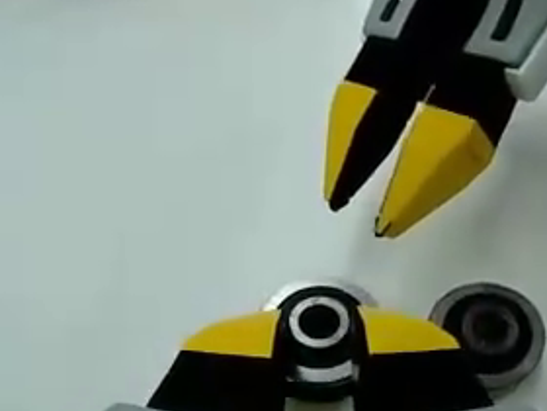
> What depth does the camera see point (393, 208) at? Round it. Tell me briefly.
About 5 inches.
> Need the closer of point (448, 237) and point (96, 145) to the camera. Tell me briefly.
It looks like point (448, 237) is nearer.
> Please identify which of point (276, 118) and point (442, 308) is nearest the camera. Tell me briefly.
The nearer one is point (442, 308).
> At what distance from the camera does point (288, 141) appear? Round it. Tell me briefly.
Its depth is about 9 inches.
> From this vantage point, how far off is point (133, 89)? Round it. Tell me briefly.
It's roughly 12 inches from the lens.
> What's the distance between point (276, 118) and point (96, 145)? Round it. Tell me briefly.
Estimated: 5 inches.
